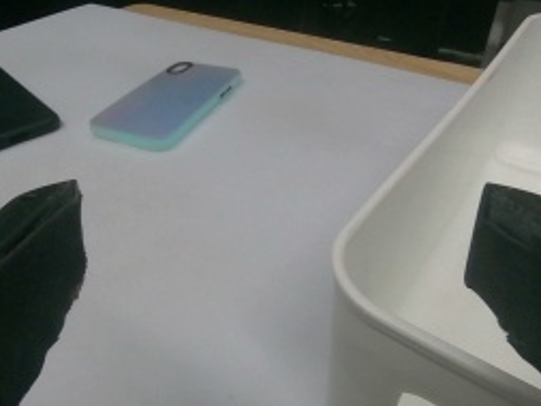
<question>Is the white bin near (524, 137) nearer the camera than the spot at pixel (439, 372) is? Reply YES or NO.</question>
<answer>NO</answer>
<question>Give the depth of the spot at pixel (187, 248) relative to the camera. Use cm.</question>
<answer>25.8</answer>
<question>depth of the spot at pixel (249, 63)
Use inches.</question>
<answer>18.7</answer>
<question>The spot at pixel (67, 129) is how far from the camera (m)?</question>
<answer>0.360</answer>
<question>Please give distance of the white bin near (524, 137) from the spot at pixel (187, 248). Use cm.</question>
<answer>23.9</answer>
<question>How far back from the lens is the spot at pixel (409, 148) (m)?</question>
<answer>0.345</answer>
